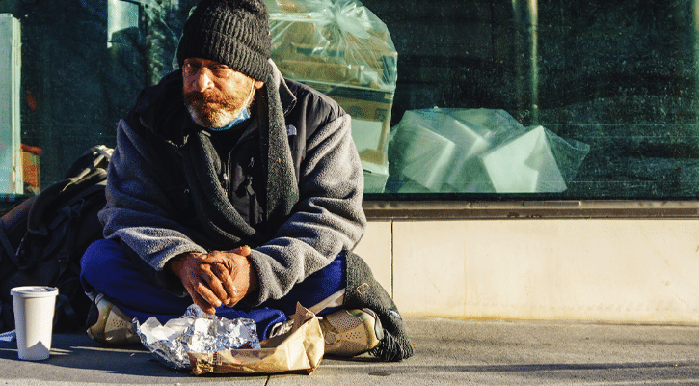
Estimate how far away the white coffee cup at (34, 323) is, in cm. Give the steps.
Opposite edges: (34, 286), (34, 360)
Actual span ≈ 27.4 cm
Span in the image = 360 − 286 = 74 px
Focal length ≈ 1480 px
Depth = focal length × actual span / span in the image = 1480 × 27.4 / 74 = 548.0 cm
